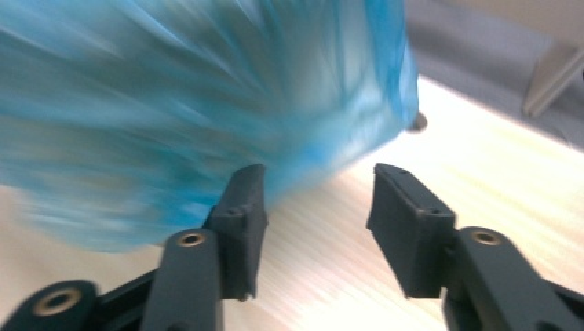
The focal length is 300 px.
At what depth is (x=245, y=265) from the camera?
0.07 meters

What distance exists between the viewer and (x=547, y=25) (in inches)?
45.18

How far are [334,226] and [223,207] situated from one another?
0.19 meters

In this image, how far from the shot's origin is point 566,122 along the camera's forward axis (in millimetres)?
1341

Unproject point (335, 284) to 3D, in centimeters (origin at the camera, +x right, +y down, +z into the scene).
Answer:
(3.3, 9.0, 22.7)

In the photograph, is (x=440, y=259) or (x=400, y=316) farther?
(x=400, y=316)

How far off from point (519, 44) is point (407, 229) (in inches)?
87.55

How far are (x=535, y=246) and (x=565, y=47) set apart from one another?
1.56m

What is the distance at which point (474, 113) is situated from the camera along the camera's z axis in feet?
1.18

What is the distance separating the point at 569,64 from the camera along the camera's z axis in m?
1.18

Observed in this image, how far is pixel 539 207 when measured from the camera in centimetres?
28.5

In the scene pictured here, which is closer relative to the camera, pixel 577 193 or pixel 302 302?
pixel 302 302

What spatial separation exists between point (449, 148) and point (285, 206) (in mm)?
192

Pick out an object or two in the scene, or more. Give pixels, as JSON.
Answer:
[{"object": "blurred bag", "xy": [172, 97]}]

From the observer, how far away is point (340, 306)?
0.22 meters

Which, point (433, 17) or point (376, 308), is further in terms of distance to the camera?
point (433, 17)

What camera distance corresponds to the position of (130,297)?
0.06 m

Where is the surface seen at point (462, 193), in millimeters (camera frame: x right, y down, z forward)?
(164, 27, 286)
